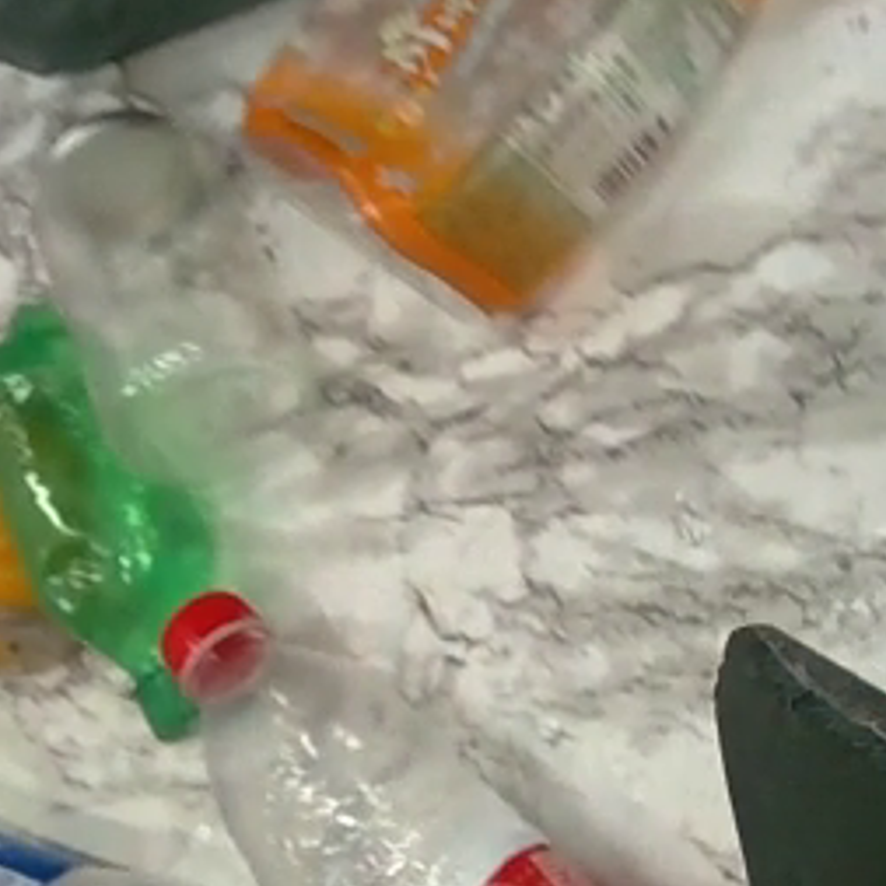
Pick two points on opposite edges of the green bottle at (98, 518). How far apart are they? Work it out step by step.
True span ≈ 5.1 cm
Edge pixels: (29, 570), (149, 480)
Apparent span = √((149 - 29)² + (570 - 480)²) = 150 px
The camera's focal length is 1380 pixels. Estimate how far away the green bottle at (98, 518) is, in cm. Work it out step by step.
Depth = focal length · true span / apparent span = 1380 · 5.1 / 150 = 46.9 cm
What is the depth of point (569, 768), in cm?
37.0
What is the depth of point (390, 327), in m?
0.45
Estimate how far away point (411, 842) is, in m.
0.35
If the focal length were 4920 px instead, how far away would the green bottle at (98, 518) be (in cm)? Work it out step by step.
Depth = focal length · true span / apparent span = 4920 · 5.1 / 150 = 167.3 cm
